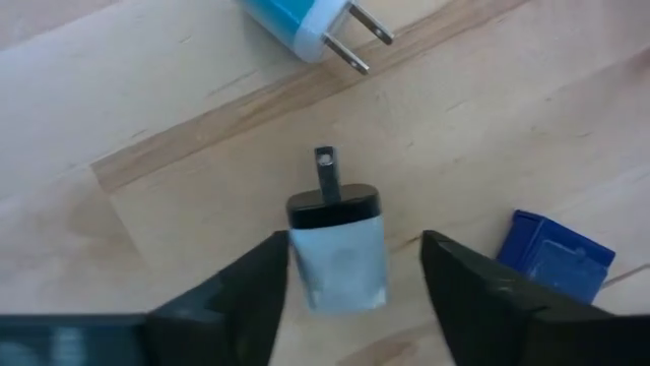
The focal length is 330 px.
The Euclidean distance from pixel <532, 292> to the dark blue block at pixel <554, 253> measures 6.5 centimeters.
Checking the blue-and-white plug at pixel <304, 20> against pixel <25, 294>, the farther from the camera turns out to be pixel <25, 294>.
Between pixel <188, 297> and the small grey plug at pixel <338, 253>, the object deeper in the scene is the small grey plug at pixel <338, 253>.
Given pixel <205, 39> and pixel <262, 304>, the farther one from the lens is pixel <205, 39>.
